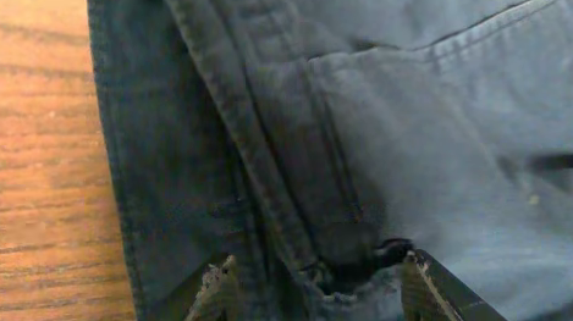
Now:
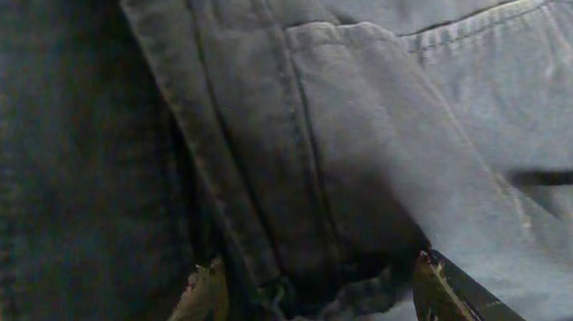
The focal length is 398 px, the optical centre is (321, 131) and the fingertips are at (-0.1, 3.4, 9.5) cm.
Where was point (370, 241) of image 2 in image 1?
[392, 226]
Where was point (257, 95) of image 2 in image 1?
[291, 109]
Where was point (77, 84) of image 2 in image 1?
[167, 119]
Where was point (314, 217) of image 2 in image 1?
[344, 208]
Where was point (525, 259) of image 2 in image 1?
[530, 232]
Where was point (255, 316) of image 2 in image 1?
[302, 293]
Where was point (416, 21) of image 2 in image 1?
[428, 34]
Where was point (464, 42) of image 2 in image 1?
[474, 47]
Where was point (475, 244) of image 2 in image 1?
[480, 221]
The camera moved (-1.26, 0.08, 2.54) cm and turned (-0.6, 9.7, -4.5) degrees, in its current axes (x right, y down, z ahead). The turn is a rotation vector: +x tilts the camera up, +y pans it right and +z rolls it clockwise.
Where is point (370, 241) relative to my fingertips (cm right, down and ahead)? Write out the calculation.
Match in image 1: (392, 226)
Lens distortion: small
Corrected for the turn = (392, 226) rotated by (0.6, -9.7, 4.5) degrees = (317, 223)
Disparity in x = 317 − 370 = -53 px
Pixels from centre = 317 − 321 = -4 px
Depth = (focal length × move right − pixels from centre × move ahead) / disparity = (398 × (-1.26) − (-4) × 2.54) / (-53) = (-501.48 − (-10.16)) / (-53) = -491.32 / (-53) = 9.3 cm
Right of the camera = (x − centre x) × depth / focal length = (370 − 321) × 9.3 / 398 = 1.1 cm
Down from the camera = (y − centre y) × depth / focal length = (241 − 131) × 9.3 / 398 = 2.6 cm
Offset = (right, down, depth) − fingertips = (1.1, 2.6, 9.3) − (-0.1, 3.4, 9.5) = (1.2, -0.8, -0.2) cm
Would the fingertips close on that exact spot? yes
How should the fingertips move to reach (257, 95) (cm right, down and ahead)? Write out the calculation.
Match in image 1: (291, 109)
Lens distortion: small
Corrected for the turn = (291, 109) rotated by (0.6, -9.7, 4.5) degrees = (224, 99)
Disparity in x = 224 − 257 = -33 px
Pixels from centre = 224 − 321 = -97 px
Depth = (focal length × move right − pixels from centre × move ahead) / disparity = (398 × (-1.26) − (-97) × 2.54) / (-33) = (-501.48 − (-246.38)) / (-33) = -255.1 / (-33) = 7.7 cm
Right of the camera = (x − centre x) × depth / focal length = (257 − 321) × 7.7 / 398 = -1.2 cm
Down from the camera = (y − centre y) × depth / focal length = (95 − 131) × 7.7 / 398 = -0.7 cm
Offset = (right, down, depth) − fingertips = (-1.2, -0.7, 7.7) − (-0.1, 3.4, 9.5) = (-1.1, -4.1, -1.8) cm
Would the fingertips close on that exact spot? no
